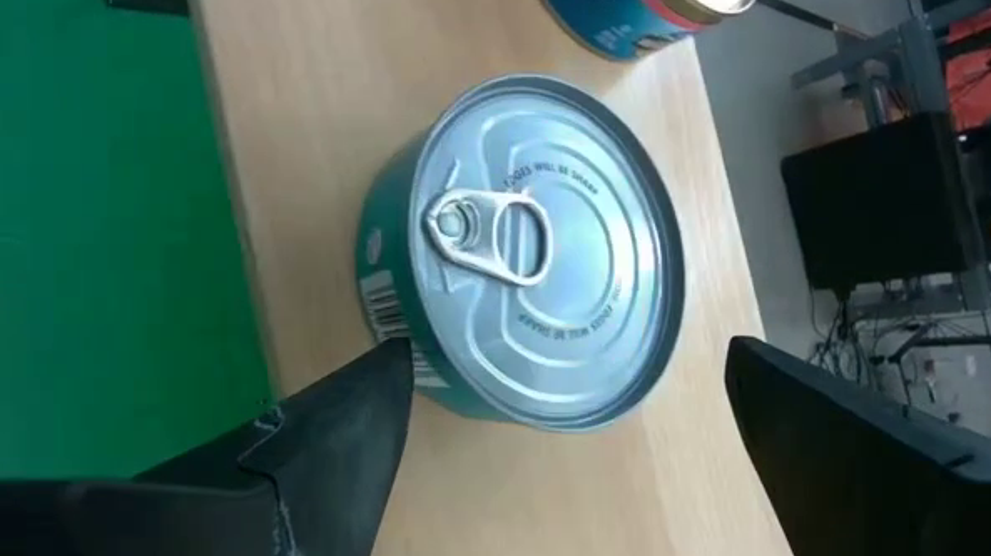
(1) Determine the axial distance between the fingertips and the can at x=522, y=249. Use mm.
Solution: Roughly 21 mm.
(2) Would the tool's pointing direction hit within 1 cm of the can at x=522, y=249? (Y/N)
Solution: N
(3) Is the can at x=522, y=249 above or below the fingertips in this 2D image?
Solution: Above.
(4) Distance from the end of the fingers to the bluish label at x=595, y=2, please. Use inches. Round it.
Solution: approx 5 in
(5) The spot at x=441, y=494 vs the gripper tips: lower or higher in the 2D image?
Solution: Lower.
